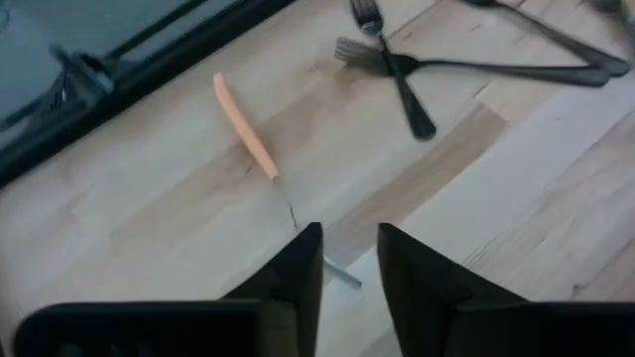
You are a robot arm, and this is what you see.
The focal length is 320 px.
Prompt: Say whether the arm needs to shift left or right to align with the orange-handled fork at [248, 139].
[A] right
[B] left
Response: B

Prompt: Work out how far the orange-handled fork at [248, 139] is from the camera's viewpoint.
[A] 52.3 cm
[B] 24.6 cm
Response: B

